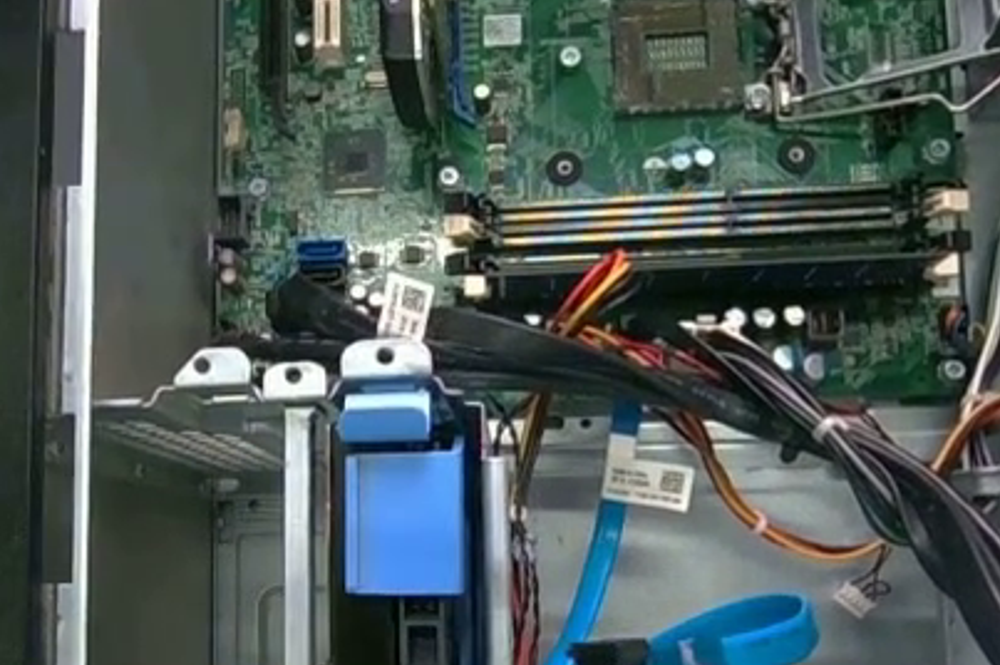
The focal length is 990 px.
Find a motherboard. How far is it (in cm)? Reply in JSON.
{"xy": [502, 78], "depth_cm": 33.6}
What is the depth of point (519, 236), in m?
0.322
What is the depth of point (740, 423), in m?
0.263
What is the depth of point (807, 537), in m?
0.318
